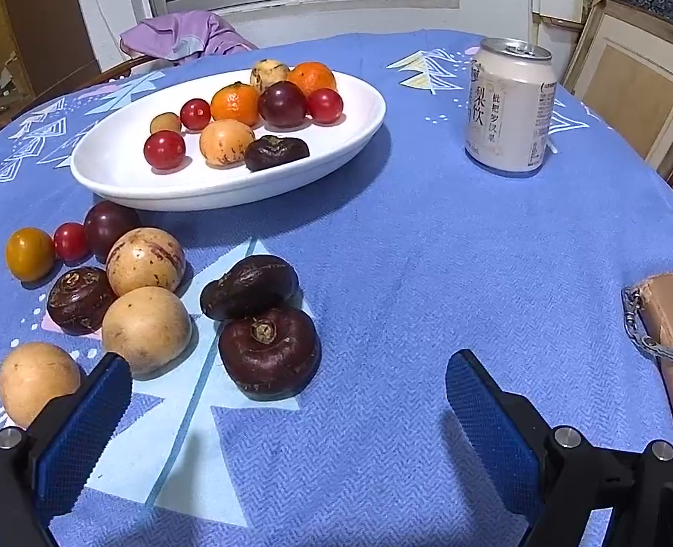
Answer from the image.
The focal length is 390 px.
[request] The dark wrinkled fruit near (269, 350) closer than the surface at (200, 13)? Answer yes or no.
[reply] Yes.
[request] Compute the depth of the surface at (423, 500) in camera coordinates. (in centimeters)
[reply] 12.6 centimeters.
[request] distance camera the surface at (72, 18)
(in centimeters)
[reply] 97.4 centimeters.
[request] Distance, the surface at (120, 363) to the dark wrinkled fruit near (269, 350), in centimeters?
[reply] 6.6 centimeters.
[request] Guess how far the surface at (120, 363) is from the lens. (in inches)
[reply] 3.9 inches.
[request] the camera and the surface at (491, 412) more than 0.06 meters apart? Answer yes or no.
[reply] Yes.
